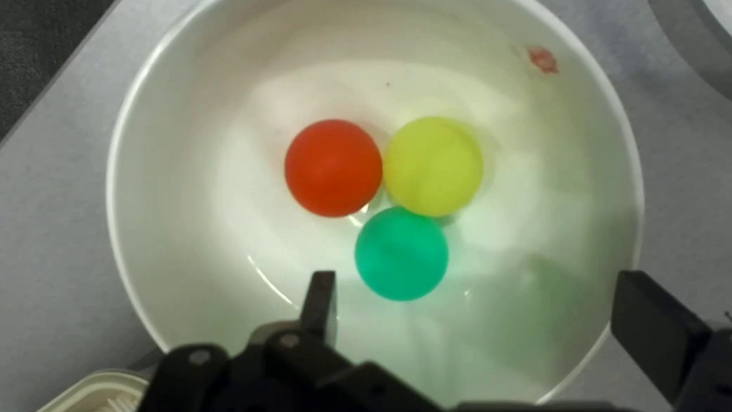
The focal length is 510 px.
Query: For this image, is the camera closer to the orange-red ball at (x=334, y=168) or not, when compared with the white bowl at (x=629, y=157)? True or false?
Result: False.
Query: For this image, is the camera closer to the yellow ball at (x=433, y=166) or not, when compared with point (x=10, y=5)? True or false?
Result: True.
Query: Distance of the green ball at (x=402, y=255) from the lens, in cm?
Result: About 21.3cm.
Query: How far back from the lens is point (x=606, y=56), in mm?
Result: About 216mm.
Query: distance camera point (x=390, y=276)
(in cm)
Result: About 21.6cm.
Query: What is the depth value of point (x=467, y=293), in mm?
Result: About 238mm.
